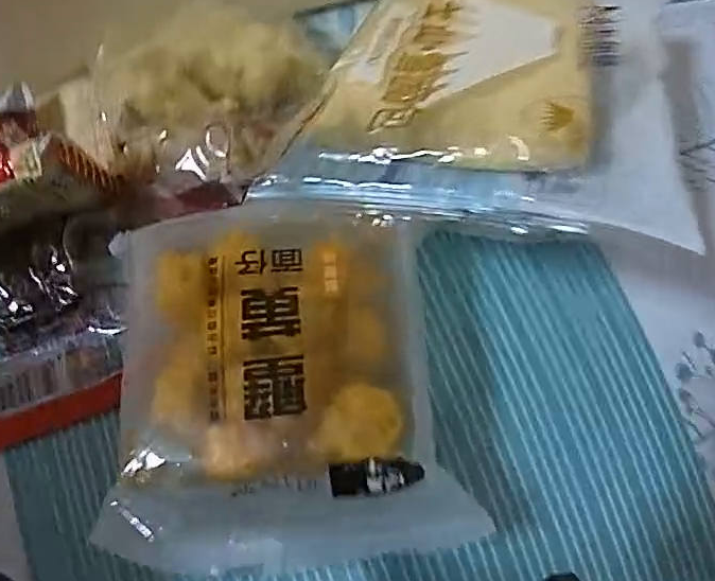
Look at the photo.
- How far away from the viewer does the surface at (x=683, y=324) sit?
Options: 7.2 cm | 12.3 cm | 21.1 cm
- 21.1 cm
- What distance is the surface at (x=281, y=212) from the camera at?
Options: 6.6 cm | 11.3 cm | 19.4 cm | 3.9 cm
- 19.4 cm
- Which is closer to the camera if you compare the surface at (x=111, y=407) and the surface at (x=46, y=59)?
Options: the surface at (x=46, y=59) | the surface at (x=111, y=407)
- the surface at (x=111, y=407)
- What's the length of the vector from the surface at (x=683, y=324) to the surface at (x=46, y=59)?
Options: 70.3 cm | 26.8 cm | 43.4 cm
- 26.8 cm
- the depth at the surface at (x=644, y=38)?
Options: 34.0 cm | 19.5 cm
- 19.5 cm
